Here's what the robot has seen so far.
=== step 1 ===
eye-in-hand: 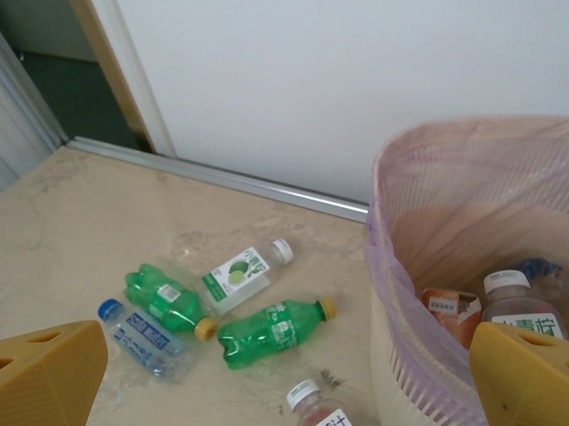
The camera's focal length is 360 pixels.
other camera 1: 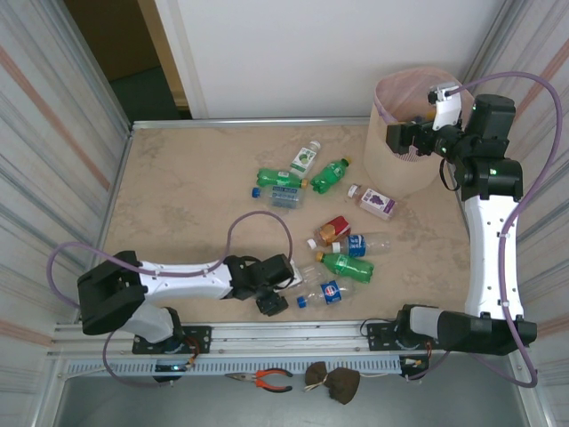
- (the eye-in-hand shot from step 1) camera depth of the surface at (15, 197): 30 inches
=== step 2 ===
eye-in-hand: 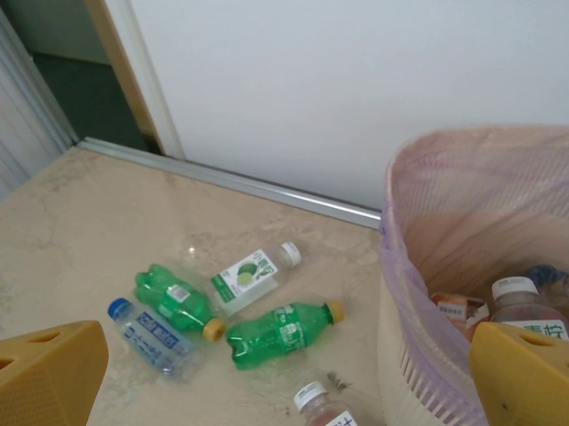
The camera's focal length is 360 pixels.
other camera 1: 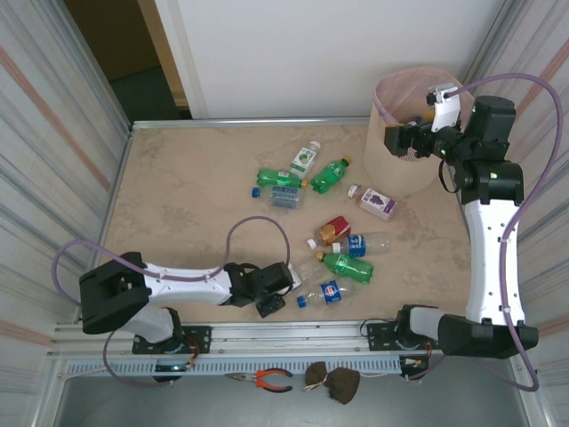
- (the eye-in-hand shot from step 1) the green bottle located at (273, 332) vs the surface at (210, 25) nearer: the green bottle located at (273, 332)
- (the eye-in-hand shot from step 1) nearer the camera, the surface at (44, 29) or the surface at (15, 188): the surface at (15, 188)
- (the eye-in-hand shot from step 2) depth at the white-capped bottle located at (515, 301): 14 inches
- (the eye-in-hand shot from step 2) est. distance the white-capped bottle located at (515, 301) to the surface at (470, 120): 11 inches
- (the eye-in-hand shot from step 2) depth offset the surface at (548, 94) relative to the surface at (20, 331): -4 inches
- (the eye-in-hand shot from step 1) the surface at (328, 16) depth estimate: 20 inches
